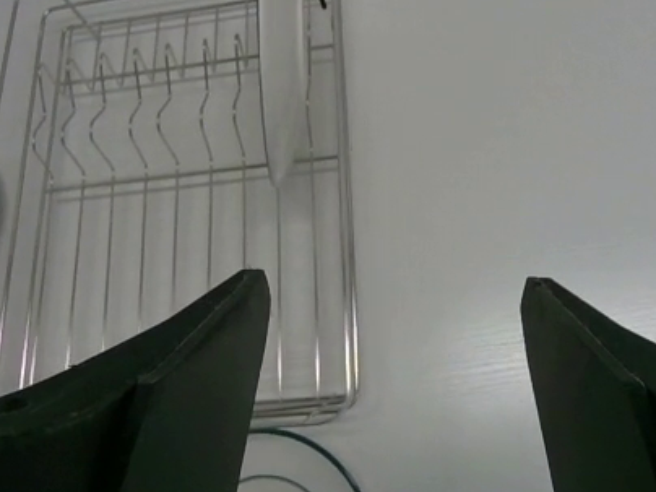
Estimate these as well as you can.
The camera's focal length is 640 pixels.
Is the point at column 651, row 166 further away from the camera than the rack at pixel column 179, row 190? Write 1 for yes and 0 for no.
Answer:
0
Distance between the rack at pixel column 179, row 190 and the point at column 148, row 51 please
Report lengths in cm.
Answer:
15.7
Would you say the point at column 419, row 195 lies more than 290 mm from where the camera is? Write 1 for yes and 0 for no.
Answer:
1
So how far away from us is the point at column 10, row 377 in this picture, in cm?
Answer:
58.5
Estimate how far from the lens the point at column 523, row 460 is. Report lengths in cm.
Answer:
46.2
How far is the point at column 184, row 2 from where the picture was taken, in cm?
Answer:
64.4
